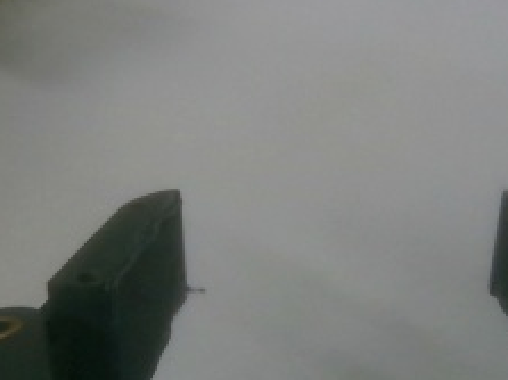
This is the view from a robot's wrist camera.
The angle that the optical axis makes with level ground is 45 degrees.
